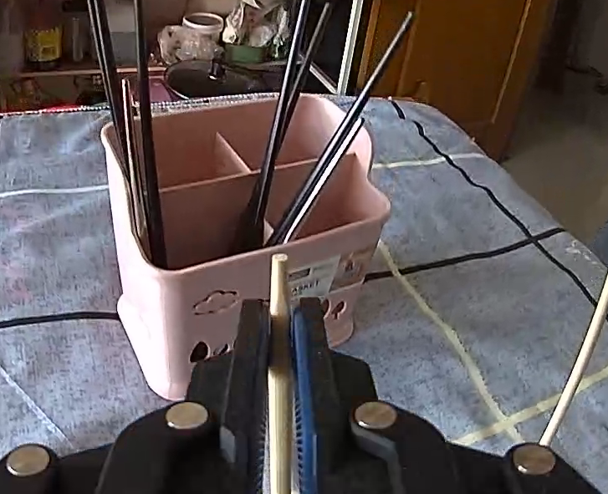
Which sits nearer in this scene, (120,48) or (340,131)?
(340,131)

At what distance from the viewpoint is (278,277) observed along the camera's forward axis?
0.14m

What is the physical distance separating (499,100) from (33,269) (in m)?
1.86

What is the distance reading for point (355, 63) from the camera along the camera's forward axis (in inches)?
54.58

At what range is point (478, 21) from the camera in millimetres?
1540

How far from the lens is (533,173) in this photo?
2.06 metres

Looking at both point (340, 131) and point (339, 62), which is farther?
point (339, 62)

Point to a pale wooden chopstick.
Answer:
[281,443]

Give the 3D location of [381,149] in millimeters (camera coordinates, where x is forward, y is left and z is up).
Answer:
(566, -88, 108)

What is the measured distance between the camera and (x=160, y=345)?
270 millimetres

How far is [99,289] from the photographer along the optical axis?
0.34 meters

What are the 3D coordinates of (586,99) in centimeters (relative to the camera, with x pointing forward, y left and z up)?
(306.8, -197.3, 95.6)

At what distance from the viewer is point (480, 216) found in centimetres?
49.0

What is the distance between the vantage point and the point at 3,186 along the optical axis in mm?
408

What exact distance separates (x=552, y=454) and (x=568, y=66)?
144.71 inches

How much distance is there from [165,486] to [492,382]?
314 mm

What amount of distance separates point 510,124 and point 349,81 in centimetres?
87.5

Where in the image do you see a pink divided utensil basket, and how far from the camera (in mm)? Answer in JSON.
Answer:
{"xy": [193, 301], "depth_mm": 249}
